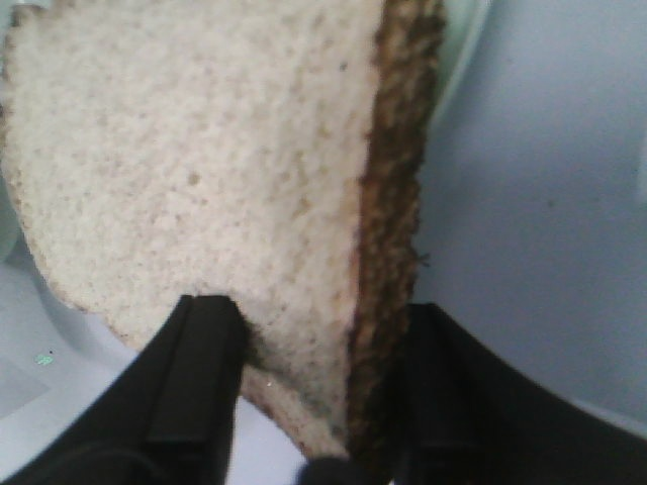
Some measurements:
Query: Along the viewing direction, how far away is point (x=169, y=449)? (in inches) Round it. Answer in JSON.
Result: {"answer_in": 3}
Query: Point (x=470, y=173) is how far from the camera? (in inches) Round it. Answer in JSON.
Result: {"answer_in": 4}
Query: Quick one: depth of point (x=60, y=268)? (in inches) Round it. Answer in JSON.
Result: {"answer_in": 6}
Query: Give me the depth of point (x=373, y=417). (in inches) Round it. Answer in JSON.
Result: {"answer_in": 4}
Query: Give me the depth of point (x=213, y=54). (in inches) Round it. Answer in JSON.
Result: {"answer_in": 4}
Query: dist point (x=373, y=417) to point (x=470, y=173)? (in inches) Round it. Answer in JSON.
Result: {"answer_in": 2}
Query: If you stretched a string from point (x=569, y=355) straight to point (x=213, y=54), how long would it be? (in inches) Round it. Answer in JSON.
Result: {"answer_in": 4}
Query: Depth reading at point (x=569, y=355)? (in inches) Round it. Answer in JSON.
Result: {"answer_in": 4}
